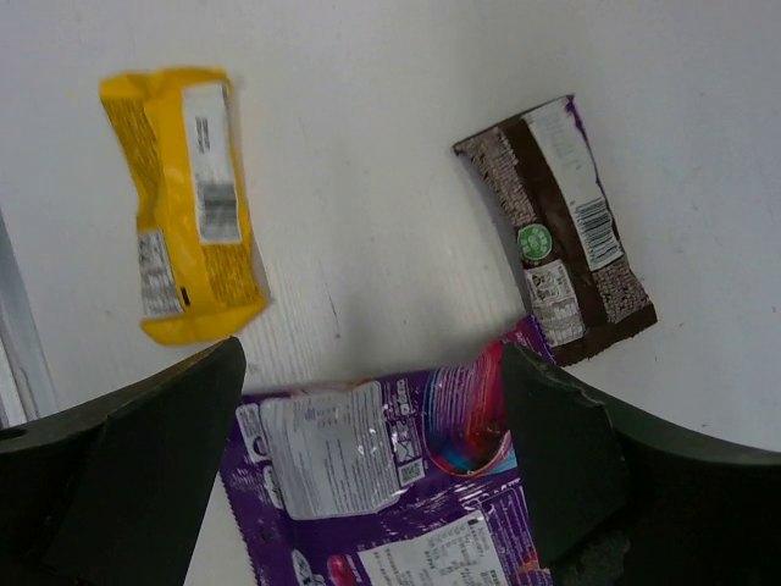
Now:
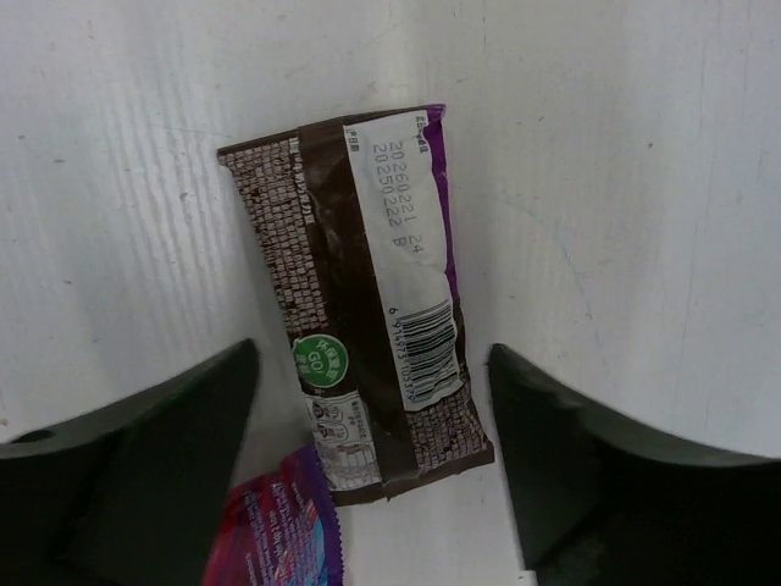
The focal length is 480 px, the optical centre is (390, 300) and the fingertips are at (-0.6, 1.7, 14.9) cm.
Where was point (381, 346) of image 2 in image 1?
[570, 227]
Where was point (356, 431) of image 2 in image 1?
[563, 288]
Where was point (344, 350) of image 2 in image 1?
[548, 232]
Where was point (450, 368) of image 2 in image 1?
[613, 242]
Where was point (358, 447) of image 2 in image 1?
[566, 301]
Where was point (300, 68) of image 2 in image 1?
[487, 98]
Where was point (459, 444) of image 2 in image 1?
[631, 295]
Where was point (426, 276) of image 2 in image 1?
[586, 180]
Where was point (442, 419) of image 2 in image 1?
[615, 275]
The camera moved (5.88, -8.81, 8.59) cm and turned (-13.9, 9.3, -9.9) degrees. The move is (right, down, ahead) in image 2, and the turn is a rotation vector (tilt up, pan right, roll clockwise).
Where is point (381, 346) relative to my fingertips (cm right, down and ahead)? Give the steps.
In image 1: (570, 227)
Lens distortion: small
Without the rotation = (570, 227) rotated by (13.9, -9.3, 9.9) degrees = (513, 135)
Shift in y = 135 - 346 = -211 px
Pixels from centre = 135 - 300 = -165 px
Depth = (focal length × move down - pixels from centre × move ahead) / shift = (480 × (-8.81) - (-165) × 8.59) / (-211) = (-4228.8 - (-1417.35)) / (-211) = -2811.45 / (-211) = 13.3 cm
Right of the camera = (x - centre x) × depth / focal length = (381 - 390) × 13.3 / 480 = -0.2 cm
Down from the camera = (y - centre y) × depth / focal length = (346 - 300) × 13.3 / 480 = 1.3 cm
Offset = (right, down, depth) - fingertips = (-0.2, 1.3, 13.3) - (-0.6, 1.7, 14.9) = (0.4, -0.4, -1.6) cm
Would closing now pinch that exact spot? maybe
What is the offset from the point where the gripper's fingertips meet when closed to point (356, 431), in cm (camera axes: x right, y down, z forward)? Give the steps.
In image 1: (563, 288)
Lens distortion: small
Without the rotation = (563, 288) rotated by (13.9, -9.3, 9.9) degrees = (492, 195)
Shift in y = 195 - 431 = -236 px
Pixels from centre = 195 - 300 = -105 px
Depth = (focal length × move down - pixels from centre × move ahead) / shift = (480 × (-8.81) - (-105) × 8.59) / (-236) = (-4228.8 - (-901.95)) / (-236) = -3326.85 / (-236) = 14.1 cm
Right of the camera = (x - centre x) × depth / focal length = (356 - 390) × 14.1 / 480 = -1.0 cm
Down from the camera = (y - centre y) × depth / focal length = (431 - 300) × 14.1 / 480 = 3.8 cm
Offset = (right, down, depth) - fingertips = (-1.0, 3.8, 14.1) - (-0.6, 1.7, 14.9) = (-0.4, 2.1, -0.8) cm
Would closing now pinch that exact spot? yes
